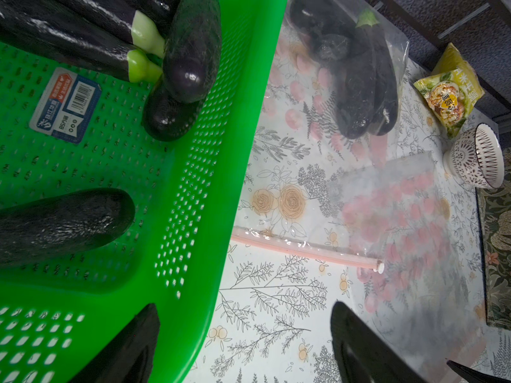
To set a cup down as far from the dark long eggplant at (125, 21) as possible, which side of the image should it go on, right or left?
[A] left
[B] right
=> [B] right
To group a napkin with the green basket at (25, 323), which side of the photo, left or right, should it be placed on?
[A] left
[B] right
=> [A] left
